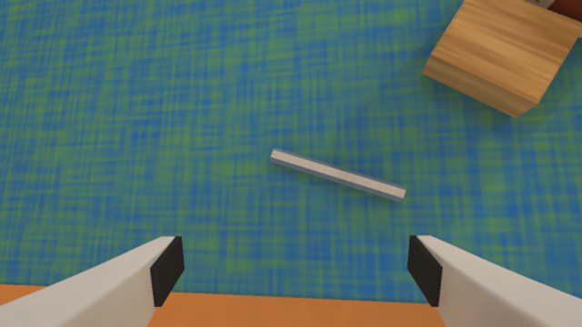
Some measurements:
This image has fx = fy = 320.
The side-to-side move that centers the gripper on the block seen at (503, 52) is 9.5 centimetres right.
The sideways and vertical offset from the gripper's axis to the spot at (181, 183) is 6.6 centimetres left and 0.6 centimetres up.
Measured along the approach axis, the fingertips are short of the spot at (493, 123) by 5.5 centimetres.
The horizontal offset in the image from the tool tip to the driver bit seen at (339, 174) is 2.3 centimetres right.
Depth-wise, along the approach, the driver bit seen at (339, 174) lies in front of the fingers by 5.0 centimetres.
